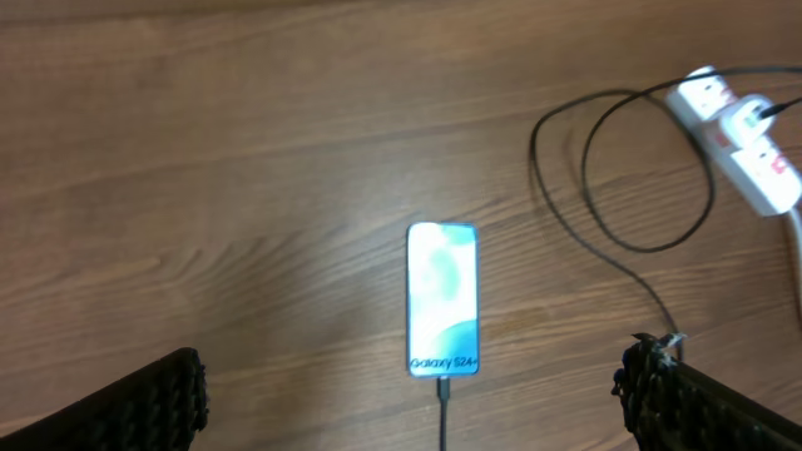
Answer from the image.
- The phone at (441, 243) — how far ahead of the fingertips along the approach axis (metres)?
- 0.315 m.
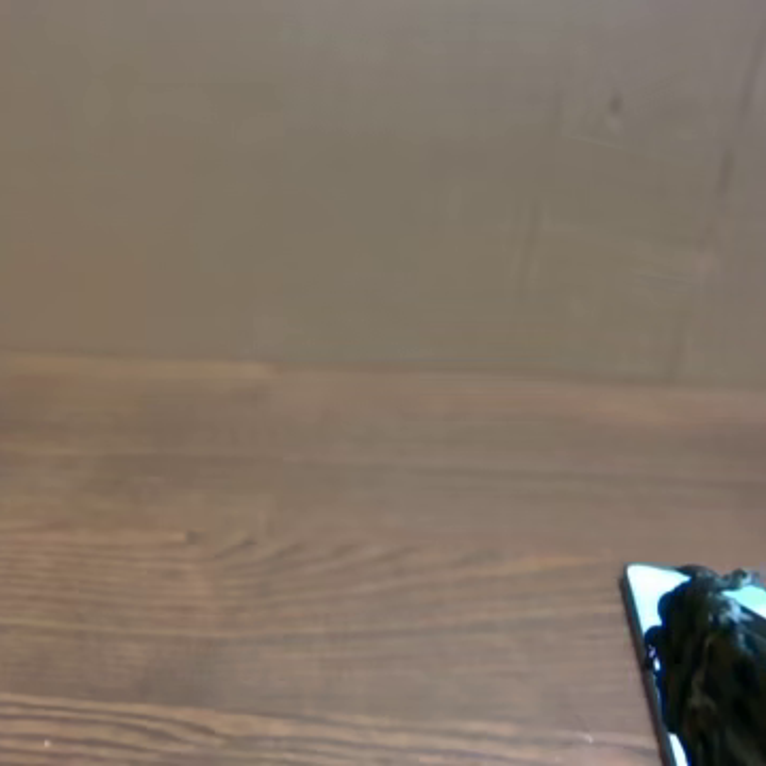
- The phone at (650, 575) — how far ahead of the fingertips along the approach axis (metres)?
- 0.225 m.
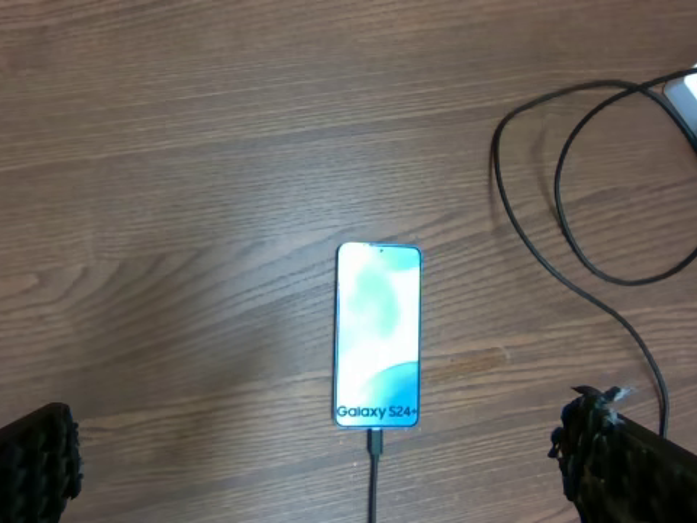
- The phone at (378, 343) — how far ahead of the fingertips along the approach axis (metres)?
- 0.267 m.
